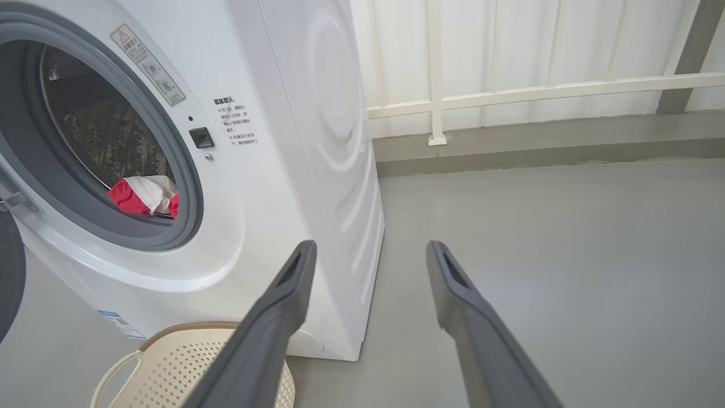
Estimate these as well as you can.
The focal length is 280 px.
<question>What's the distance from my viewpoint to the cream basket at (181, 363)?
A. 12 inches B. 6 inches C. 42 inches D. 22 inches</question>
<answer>D</answer>
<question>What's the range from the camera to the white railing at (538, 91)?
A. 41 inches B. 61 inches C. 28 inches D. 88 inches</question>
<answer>A</answer>
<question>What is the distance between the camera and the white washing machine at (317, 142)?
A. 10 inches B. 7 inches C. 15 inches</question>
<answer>C</answer>
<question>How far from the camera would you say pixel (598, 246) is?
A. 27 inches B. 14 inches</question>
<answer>A</answer>
